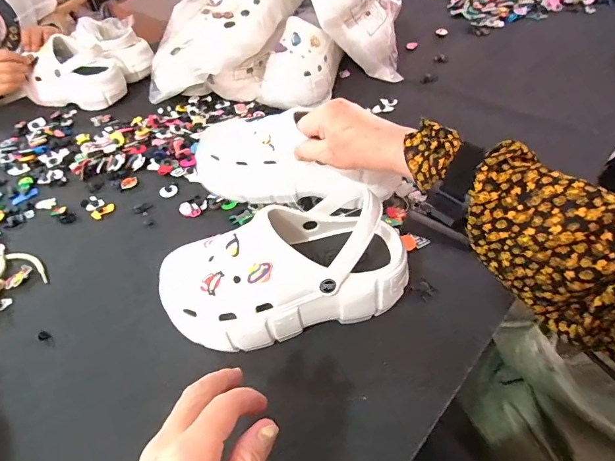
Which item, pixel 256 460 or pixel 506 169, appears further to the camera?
pixel 506 169

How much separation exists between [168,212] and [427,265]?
35.6 cm

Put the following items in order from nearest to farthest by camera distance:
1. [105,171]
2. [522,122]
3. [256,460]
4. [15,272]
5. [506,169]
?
[256,460] < [506,169] < [15,272] < [105,171] < [522,122]

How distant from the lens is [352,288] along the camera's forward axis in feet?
1.204

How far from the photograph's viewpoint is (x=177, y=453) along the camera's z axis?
20.1 cm

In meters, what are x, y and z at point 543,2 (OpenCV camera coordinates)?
(0.620, -0.603, 1.006)

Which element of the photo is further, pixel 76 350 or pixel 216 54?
pixel 216 54

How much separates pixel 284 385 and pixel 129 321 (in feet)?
0.651

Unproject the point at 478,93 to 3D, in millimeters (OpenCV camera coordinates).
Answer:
(316, -255, 713)

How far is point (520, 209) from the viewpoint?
305mm

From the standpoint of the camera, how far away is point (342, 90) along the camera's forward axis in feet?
2.519

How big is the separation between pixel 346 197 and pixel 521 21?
2.938 ft

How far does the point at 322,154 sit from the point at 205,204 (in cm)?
23.0

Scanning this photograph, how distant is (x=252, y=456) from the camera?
0.226m

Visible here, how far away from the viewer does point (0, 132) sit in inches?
28.05

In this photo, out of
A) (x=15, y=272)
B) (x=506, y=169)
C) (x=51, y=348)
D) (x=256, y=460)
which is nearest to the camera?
(x=256, y=460)

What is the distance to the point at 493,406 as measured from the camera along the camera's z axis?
2.435ft

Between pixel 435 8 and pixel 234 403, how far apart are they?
1.126 metres

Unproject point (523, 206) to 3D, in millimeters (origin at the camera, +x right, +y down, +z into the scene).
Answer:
(167, -19, 304)

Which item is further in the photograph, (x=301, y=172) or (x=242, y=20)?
(x=242, y=20)

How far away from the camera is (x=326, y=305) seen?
375 millimetres

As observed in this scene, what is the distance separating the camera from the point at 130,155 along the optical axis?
2.047ft

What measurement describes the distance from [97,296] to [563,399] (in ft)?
2.377
